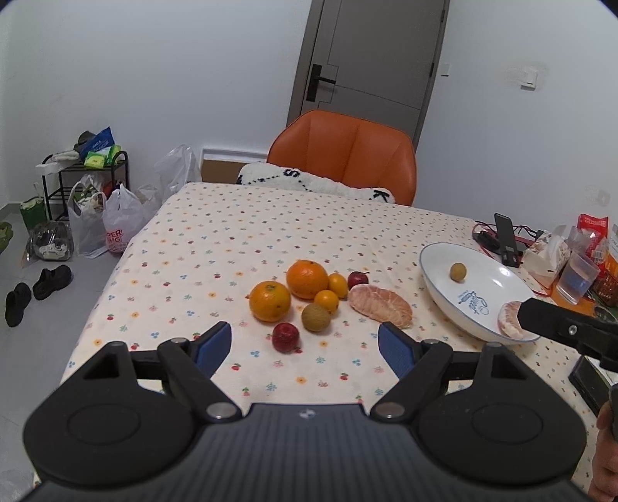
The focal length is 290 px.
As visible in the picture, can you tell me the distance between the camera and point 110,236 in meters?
1.25

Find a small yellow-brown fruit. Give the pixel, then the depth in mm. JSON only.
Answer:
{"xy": [458, 272], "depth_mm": 375}

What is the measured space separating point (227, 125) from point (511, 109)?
1.56m

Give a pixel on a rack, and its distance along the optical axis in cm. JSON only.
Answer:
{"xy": [81, 167], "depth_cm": 129.0}

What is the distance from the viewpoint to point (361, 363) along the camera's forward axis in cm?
24.1

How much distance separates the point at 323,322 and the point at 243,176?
695mm

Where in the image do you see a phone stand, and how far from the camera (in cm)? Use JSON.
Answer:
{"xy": [507, 239], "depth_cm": 50.4}

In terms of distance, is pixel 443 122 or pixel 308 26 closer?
pixel 308 26

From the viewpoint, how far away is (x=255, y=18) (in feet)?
3.97

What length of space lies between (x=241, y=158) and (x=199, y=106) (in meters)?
0.43

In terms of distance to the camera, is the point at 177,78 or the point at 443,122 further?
the point at 443,122

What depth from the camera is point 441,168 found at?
5.029ft

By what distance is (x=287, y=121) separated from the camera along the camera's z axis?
5.250 ft

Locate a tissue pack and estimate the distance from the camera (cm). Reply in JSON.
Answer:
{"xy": [549, 255], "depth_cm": 42.8}

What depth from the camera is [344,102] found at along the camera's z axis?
1.58 meters

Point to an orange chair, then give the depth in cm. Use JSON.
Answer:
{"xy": [344, 155], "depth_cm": 90.2}

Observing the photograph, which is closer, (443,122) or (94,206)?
(94,206)

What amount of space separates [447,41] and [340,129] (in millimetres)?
1353

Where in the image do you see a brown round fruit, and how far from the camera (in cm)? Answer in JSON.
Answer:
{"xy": [316, 317], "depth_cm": 25.6}

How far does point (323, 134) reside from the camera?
885mm

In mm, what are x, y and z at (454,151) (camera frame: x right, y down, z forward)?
(843, -604, 1406)

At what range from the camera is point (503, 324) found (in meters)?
0.29

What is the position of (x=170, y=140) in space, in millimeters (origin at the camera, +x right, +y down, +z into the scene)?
(-849, -728, 1538)
